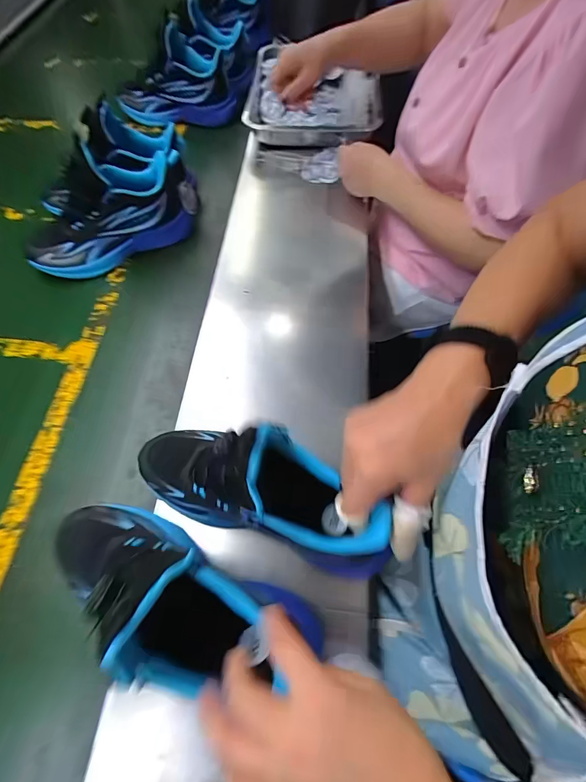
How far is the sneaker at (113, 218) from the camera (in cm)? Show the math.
Edges: (39, 230), (193, 230)
Actual span parallel to the image plane ≈ 24.2 cm
Span in the image = 193 − 39 = 154 px
Focal length ≈ 370 px
Depth = focal length × actual span ÷ span in the image = 370 × 24.2 ÷ 154 = 58.1 cm
